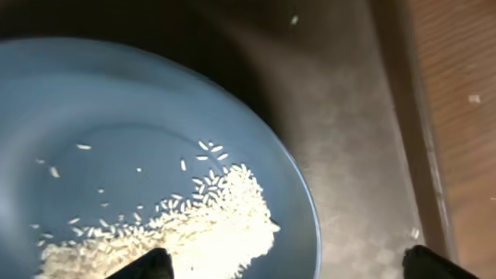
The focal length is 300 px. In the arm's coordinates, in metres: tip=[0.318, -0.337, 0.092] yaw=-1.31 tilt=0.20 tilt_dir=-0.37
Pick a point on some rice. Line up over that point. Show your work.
Rice: pixel (174, 239)
Spot straight below the gripper: (266, 173)
Gap right in the picture ≈ -0.058 m
Gap up in the picture ≈ -0.046 m
Picture right, in the arm's axes = (cos(yaw), sin(yaw)) = (cos(-1.31), sin(-1.31)) = (0.258, -0.966)
Picture up, in the arm's axes = (-sin(yaw), cos(yaw)) = (0.966, 0.258)
Move = gap right × picture right + gap up × picture up = -0.058 × (0.258, -0.966) + (-0.046) × (0.966, 0.258) = (-0.059, 0.044) m
New position = tip + move = (0.318, -0.337) + (-0.059, 0.044) = (0.259, -0.293) m
Length of the move = √((-0.059)² + 0.044²) = 0.074 m
Already lined up (within 0.02 m)? 0.074 ≥ 0.02, so no
